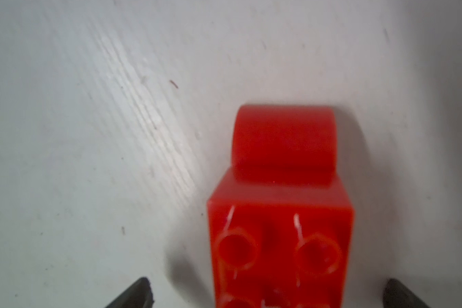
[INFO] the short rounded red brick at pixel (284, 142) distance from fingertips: 6.2 centimetres.
